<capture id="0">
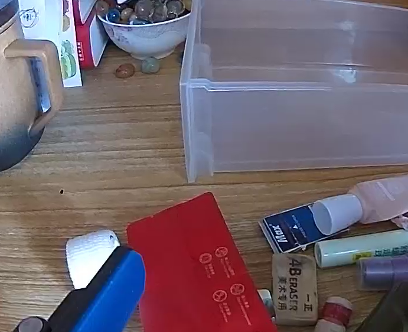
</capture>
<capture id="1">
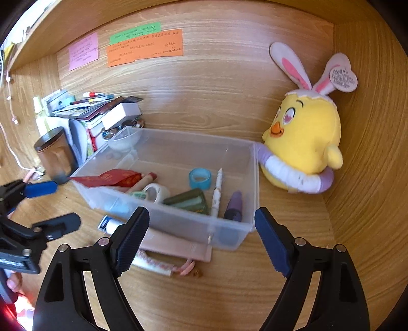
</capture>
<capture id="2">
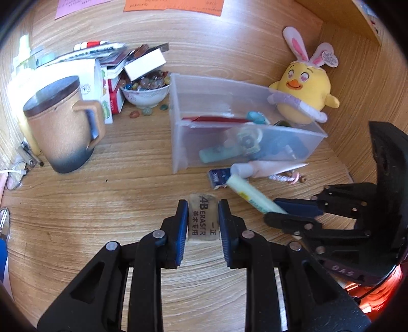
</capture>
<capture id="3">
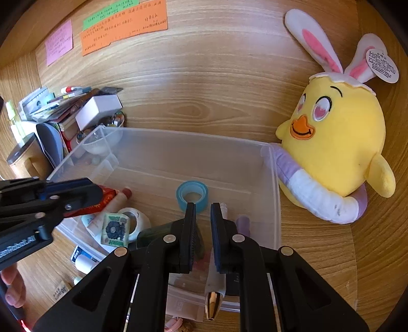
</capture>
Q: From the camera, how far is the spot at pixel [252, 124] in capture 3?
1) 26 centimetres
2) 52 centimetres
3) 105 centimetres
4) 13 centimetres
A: 1
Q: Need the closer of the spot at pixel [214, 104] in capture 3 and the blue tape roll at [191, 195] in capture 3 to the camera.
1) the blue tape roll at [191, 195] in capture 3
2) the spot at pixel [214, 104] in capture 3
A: 1
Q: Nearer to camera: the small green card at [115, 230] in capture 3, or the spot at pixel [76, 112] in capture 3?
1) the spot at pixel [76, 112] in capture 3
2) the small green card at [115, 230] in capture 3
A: 2
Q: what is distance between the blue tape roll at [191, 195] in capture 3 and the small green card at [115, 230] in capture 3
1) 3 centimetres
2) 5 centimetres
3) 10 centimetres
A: 3
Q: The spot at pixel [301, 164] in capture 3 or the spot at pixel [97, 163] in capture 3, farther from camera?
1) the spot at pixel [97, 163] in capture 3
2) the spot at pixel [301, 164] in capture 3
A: 1
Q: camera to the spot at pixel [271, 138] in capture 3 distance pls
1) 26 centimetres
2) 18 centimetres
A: 1
